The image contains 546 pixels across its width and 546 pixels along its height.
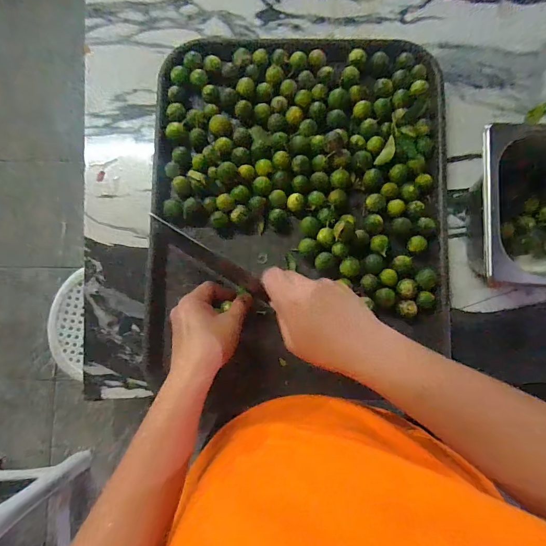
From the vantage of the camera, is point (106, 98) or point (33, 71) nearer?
point (106, 98)

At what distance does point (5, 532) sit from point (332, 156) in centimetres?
125.6

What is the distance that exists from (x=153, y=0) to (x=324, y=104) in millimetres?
271

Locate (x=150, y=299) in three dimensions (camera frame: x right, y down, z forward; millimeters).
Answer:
(-144, 32, 419)

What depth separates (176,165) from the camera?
1.456ft

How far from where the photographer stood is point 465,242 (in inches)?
16.78

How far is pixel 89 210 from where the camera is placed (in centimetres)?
44.6

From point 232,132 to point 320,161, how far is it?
0.113 m

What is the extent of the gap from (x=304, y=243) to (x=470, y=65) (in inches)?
12.64

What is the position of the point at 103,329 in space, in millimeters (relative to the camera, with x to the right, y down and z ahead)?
(-204, 69, 426)

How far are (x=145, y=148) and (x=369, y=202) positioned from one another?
28.7 centimetres

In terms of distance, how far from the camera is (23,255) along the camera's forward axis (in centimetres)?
142.1

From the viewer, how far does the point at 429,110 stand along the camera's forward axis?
0.443m

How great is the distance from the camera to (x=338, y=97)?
43.9 centimetres

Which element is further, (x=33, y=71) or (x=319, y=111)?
(x=33, y=71)

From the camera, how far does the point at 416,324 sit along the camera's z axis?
40.1 centimetres

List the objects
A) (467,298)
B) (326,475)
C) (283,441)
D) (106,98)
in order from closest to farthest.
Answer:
(326,475), (283,441), (467,298), (106,98)

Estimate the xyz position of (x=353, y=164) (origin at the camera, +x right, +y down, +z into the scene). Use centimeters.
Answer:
(9.5, -12.7, 42.9)

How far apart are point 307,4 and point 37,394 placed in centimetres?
144.1

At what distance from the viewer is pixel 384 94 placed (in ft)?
1.477

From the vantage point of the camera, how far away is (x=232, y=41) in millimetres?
471

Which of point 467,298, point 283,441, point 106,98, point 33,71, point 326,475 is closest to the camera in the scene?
point 326,475

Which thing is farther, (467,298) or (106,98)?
(106,98)
